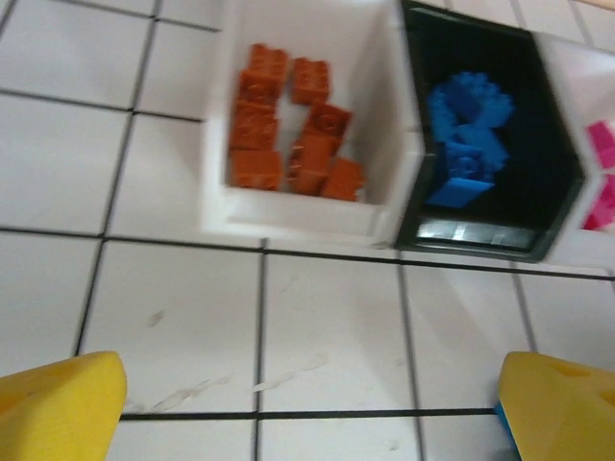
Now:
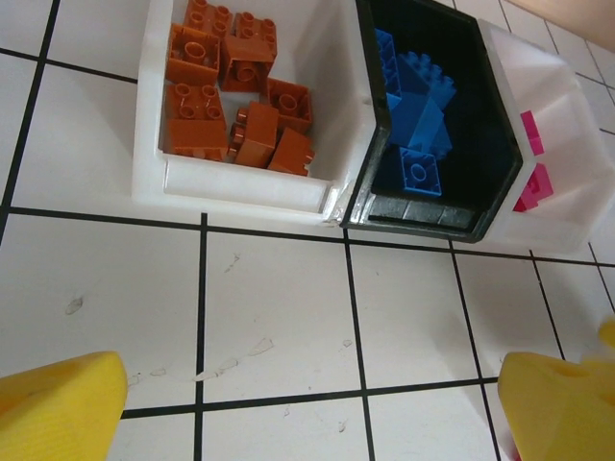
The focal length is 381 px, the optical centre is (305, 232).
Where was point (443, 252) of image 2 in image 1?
[505, 272]
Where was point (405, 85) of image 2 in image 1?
[458, 106]
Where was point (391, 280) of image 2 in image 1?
[446, 301]
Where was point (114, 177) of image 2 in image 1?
[188, 207]
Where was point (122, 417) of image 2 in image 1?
[192, 419]
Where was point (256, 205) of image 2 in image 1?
[309, 230]
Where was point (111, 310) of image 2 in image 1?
[184, 324]
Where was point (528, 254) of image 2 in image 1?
[605, 273]
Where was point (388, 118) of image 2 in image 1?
[434, 144]
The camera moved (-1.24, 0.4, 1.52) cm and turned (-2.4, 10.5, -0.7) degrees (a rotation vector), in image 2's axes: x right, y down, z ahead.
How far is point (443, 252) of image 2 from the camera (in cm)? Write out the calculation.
Same point in image 1: (505, 272)
Lens distortion: small
Corrected for the turn = (505, 272) rotated by (2.4, -10.5, 0.7) degrees = (422, 255)
Parallax in x = 422 - 443 = -21 px
Pixels from centre = 422 - 305 = 117 px
Depth = (focal length · move right - pixels from centre · move ahead) / parallax = (381 · (-1.24) - 117 · 1.52) / (-21) = (-472.44 - 177.84) / (-21) = -650.28 / (-21) = 31.0 cm
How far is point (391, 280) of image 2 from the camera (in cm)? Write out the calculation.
Same point in image 1: (446, 301)
Lens distortion: small
Corrected for the turn = (446, 301) rotated by (2.4, -10.5, 0.7) degrees = (370, 283)
Parallax in x = 370 - 391 = -21 px
Pixels from centre = 370 - 305 = 65 px
Depth = (focal length · move right - pixels from centre · move ahead) / parallax = (381 · (-1.24) - 65 · 1.52) / (-21) = (-472.44 - 98.8) / (-21) = -571.24 / (-21) = 27.2 cm
